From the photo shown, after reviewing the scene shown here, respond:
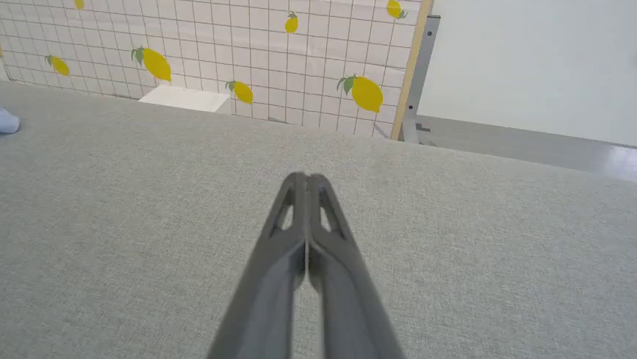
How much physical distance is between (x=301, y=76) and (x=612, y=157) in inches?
37.83

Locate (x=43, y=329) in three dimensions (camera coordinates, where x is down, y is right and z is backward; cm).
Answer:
(9.5, -17.2, -21.9)

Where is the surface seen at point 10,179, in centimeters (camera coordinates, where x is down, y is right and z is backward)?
(0.1, -29.1, -31.8)

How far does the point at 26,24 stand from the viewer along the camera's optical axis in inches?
38.23

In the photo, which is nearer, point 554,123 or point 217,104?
point 217,104

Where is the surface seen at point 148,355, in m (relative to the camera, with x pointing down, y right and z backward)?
(0.104, -0.101, -0.215)

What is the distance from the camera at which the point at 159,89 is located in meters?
1.00

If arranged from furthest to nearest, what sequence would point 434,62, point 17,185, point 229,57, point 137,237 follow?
point 434,62 → point 229,57 → point 17,185 → point 137,237

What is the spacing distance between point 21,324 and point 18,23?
1180 millimetres

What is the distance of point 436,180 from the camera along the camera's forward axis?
0.38m

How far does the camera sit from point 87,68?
1.03m

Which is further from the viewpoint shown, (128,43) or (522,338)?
(128,43)

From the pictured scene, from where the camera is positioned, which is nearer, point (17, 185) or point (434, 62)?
point (17, 185)

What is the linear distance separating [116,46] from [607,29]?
1308 mm

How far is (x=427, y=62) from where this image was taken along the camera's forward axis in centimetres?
102.9

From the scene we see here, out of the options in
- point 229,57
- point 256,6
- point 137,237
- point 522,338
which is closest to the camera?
point 522,338

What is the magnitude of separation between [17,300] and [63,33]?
1.05m

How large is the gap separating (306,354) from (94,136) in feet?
1.09

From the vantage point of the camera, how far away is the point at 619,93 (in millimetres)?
999

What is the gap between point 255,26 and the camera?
0.87 metres

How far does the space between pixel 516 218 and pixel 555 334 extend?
4.62 inches

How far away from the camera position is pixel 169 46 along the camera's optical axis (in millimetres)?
940

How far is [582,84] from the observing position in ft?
3.29
